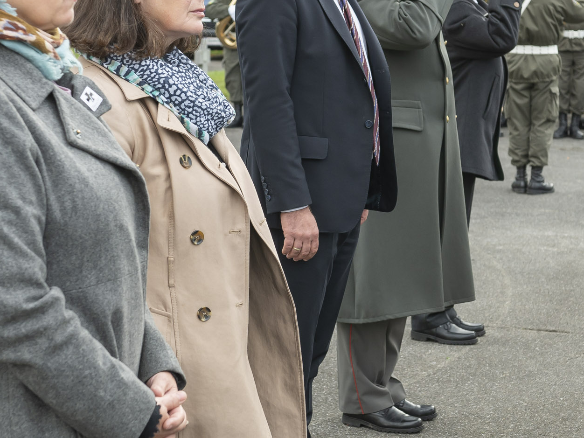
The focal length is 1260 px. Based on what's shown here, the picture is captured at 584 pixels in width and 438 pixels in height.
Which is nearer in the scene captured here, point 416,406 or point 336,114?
point 336,114

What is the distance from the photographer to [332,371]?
596 centimetres

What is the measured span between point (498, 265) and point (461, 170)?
105 inches

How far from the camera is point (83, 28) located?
2997 millimetres

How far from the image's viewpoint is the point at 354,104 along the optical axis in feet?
12.9

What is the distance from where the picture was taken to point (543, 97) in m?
11.6

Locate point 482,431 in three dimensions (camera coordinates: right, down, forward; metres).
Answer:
(0.76, 0.85, 5.01)

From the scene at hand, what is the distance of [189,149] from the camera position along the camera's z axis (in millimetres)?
2913

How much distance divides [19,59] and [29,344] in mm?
497

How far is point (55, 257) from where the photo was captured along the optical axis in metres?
2.13

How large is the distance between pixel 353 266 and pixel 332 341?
1940 millimetres

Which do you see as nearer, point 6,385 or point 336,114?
point 6,385

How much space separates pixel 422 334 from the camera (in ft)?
20.9

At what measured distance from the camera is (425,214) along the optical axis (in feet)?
16.6

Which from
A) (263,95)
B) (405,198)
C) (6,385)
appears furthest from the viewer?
(405,198)

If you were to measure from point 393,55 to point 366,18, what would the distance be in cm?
77

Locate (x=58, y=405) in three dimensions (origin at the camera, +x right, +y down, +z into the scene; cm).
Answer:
(-38, 30, 207)

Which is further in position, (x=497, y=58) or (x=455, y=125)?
(x=497, y=58)

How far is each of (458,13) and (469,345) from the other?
1.70 m

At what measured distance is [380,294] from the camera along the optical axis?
16.0 ft

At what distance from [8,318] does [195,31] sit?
1.24 meters

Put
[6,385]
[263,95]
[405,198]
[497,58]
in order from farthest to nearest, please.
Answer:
[497,58] > [405,198] > [263,95] > [6,385]

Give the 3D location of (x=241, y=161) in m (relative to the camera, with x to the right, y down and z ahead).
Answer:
(-0.13, -0.15, 3.21)
